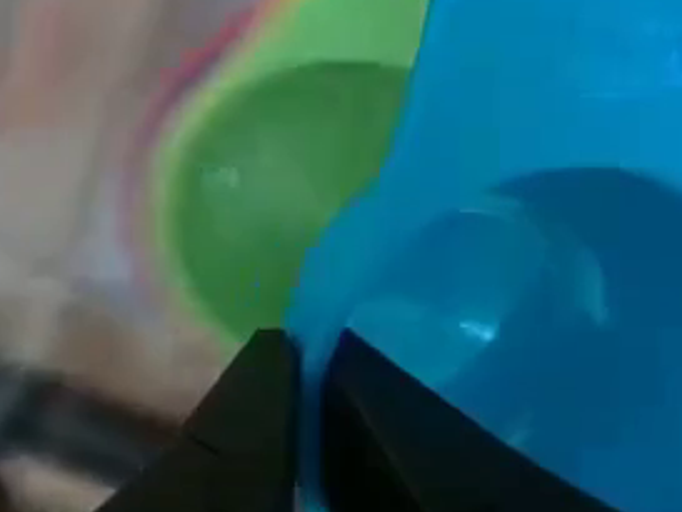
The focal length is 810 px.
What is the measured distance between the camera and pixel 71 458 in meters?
0.253

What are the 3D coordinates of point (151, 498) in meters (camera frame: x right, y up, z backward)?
(-0.015, -0.019, -0.062)

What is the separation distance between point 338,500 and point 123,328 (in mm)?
171

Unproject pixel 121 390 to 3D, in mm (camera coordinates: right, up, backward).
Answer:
(-72, -44, -256)

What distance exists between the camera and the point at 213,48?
21.8 cm

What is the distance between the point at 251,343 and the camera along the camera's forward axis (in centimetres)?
10.0

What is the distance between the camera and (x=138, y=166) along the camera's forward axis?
0.228 metres

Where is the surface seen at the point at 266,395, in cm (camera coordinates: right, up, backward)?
(-0.8, -1.4, -8.2)

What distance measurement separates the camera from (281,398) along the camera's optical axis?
0.082 meters

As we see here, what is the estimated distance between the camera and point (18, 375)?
0.817 feet

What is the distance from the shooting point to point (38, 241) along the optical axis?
233 mm

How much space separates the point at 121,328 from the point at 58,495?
6.6cm

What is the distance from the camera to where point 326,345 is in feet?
0.318

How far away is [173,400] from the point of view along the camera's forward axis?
0.259m
